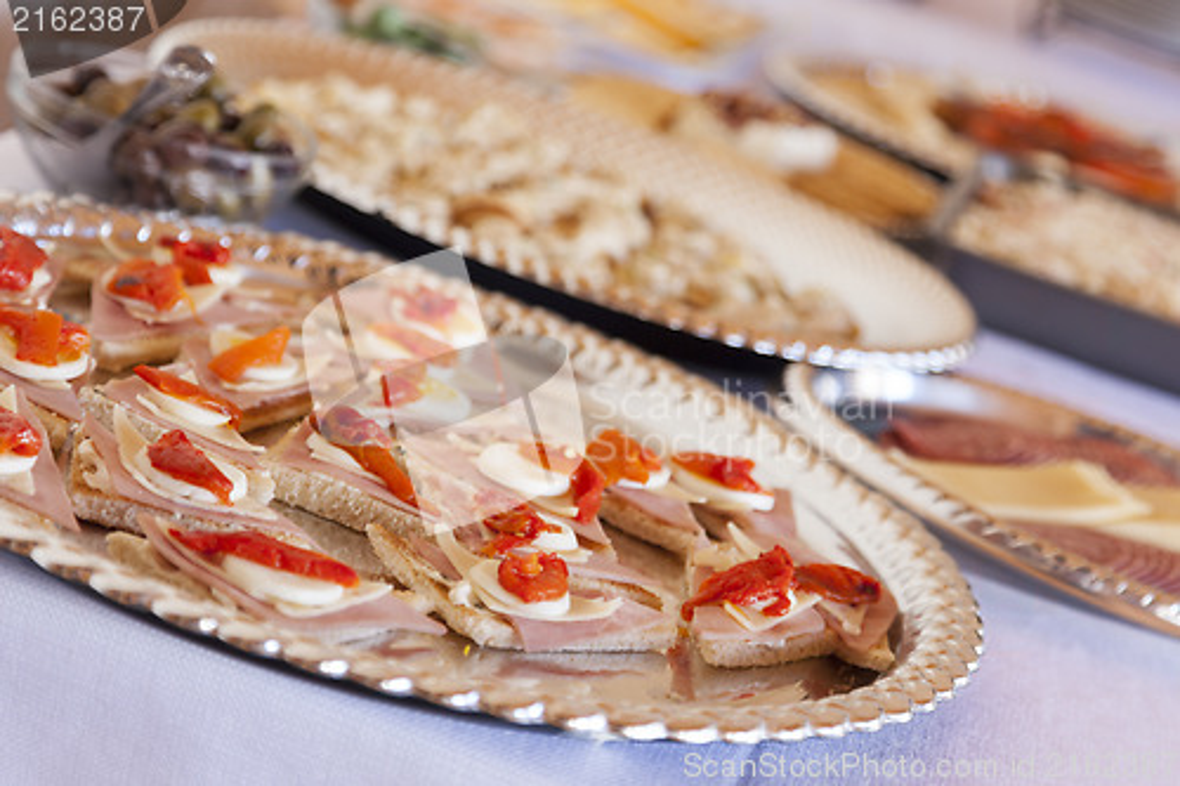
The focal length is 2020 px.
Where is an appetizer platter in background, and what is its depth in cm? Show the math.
Location: (591, 206)
Opposite edges: (159, 43), (966, 348)
Size in the image = √((966 − 159)² + (348 − 43)²) = 863 px
True size ≈ 40.9 cm
Depth = focal length × true size ÷ size in the image = 2020 × 40.9 ÷ 863 = 95.7 cm
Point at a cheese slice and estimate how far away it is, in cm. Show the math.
Location: (1034, 492)
Opposite edges: (900, 459), (1150, 506)
Size in the image = √((1150 − 900)² + (506 − 459)²) = 254 px
True size ≈ 10.4 cm
Depth = focal length × true size ÷ size in the image = 2020 × 10.4 ÷ 254 = 82.7 cm
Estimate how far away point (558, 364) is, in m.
0.78
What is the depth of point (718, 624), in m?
0.65
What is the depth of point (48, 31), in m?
0.83
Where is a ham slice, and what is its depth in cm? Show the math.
Location: (315, 624)
Opposite edges: (140, 525), (442, 633)
Size in the image = √((442 − 140)² + (633 − 525)²) = 321 px
True size ≈ 9.8 cm
Depth = focal length × true size ÷ size in the image = 2020 × 9.8 ÷ 321 = 61.7 cm
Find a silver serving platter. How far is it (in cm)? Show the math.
Location: (661, 175)
Opposite edges: (159, 41), (966, 352)
Size in the image = √((966 − 159)² + (352 − 41)²) = 865 px
True size ≈ 42.6 cm
Depth = focal length × true size ÷ size in the image = 2020 × 42.6 ÷ 865 = 99.5 cm
